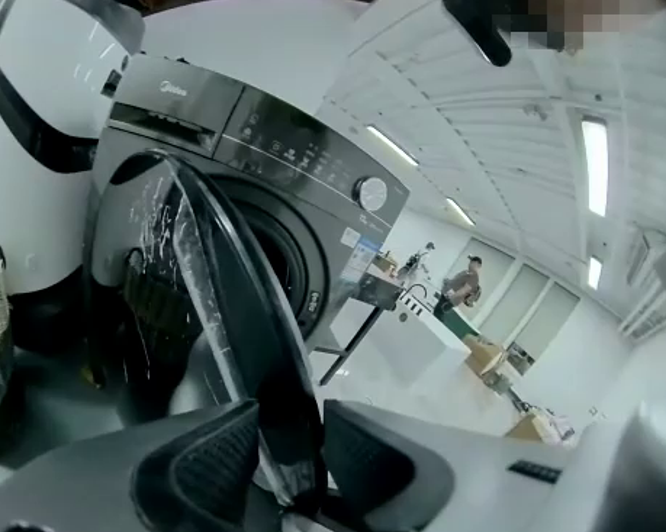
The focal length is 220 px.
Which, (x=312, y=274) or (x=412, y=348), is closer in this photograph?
(x=312, y=274)

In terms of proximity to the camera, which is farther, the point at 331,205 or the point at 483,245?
the point at 483,245

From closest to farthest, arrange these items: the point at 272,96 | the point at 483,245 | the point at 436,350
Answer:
the point at 272,96 → the point at 436,350 → the point at 483,245

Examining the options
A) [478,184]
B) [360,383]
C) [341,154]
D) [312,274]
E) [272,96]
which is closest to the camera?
[272,96]

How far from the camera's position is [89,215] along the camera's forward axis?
23.3 cm

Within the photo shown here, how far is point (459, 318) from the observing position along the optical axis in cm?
494.7

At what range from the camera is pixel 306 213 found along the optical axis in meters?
0.398

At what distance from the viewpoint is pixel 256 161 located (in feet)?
1.085

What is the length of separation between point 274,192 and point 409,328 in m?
2.211

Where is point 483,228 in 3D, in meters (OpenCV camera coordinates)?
(3.779, -1.005, 5.178)

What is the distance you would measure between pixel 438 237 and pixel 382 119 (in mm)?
3557

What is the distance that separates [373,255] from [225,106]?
410 mm

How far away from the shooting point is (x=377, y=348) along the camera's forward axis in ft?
7.768

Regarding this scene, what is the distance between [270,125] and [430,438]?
0.406 meters

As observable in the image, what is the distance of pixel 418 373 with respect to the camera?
6.498ft

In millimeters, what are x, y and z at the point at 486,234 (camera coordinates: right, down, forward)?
(3936, -886, 5275)

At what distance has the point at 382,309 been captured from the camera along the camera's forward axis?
120.5 cm

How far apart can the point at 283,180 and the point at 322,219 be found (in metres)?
0.103

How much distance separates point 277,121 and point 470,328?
18.355 ft

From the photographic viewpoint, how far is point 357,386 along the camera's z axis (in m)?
1.615

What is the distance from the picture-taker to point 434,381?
7.049 ft

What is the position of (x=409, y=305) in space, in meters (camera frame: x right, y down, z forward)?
(0.835, 0.405, 2.335)

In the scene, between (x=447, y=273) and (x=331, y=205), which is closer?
(x=331, y=205)
